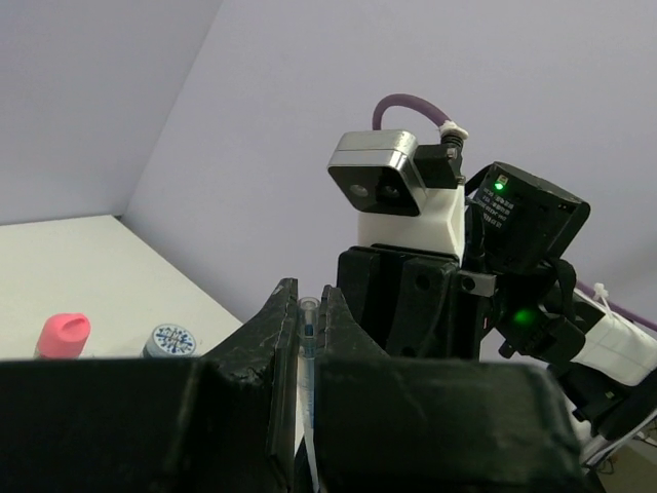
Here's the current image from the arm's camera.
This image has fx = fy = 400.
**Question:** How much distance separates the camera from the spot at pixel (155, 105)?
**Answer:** approx. 779 millimeters

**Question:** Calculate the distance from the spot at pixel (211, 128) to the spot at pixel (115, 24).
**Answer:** approx. 248 millimeters

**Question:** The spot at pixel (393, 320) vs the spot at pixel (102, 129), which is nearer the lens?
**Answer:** the spot at pixel (393, 320)

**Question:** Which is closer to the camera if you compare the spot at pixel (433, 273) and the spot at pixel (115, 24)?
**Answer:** the spot at pixel (433, 273)

